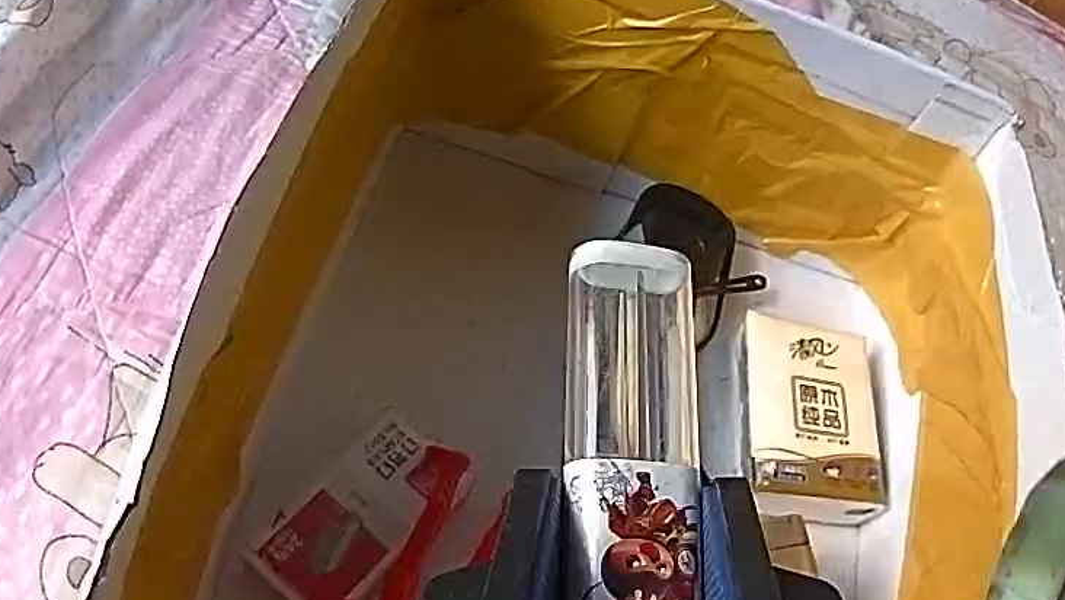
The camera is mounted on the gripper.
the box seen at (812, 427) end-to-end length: 7.4 centimetres
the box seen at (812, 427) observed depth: 31.4 centimetres
